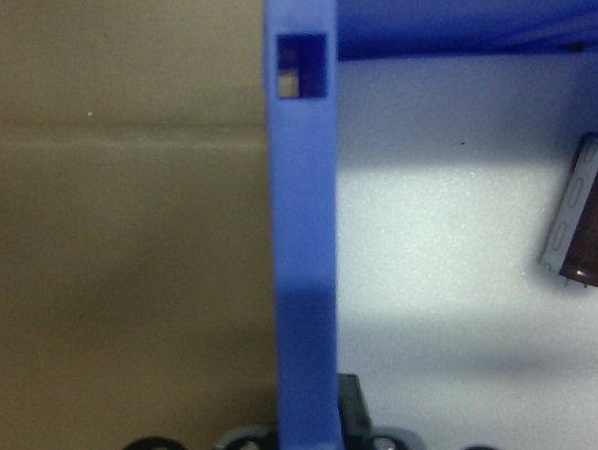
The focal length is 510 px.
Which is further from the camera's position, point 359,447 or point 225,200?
point 225,200

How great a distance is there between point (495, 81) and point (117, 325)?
217 mm

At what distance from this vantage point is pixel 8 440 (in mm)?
269

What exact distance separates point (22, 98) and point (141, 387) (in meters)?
0.156

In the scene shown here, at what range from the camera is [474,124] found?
0.763ft

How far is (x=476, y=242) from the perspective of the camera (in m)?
0.243

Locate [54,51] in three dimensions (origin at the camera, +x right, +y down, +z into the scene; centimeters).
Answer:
(-11.4, -8.1, 23.4)

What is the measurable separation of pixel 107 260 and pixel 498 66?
0.206 metres

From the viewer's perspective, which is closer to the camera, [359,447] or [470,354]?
[359,447]

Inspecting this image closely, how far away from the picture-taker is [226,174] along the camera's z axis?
0.248 meters

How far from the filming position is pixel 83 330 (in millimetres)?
259

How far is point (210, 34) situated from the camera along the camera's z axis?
0.775 feet

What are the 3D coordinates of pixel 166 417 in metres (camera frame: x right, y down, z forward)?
(-0.070, 0.102, 0.270)

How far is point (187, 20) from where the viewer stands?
0.235 m

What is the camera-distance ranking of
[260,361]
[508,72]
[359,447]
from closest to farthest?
[359,447], [508,72], [260,361]

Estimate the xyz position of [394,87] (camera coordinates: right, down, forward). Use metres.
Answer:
(0.043, -0.062, 0.229)

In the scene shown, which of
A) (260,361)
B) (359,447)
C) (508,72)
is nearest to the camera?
(359,447)

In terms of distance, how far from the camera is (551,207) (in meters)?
0.239

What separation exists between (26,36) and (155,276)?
0.418 feet

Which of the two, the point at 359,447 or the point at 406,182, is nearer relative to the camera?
the point at 359,447

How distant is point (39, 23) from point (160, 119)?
0.227 feet

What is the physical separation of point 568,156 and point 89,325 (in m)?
0.246

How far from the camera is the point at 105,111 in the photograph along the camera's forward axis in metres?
0.240
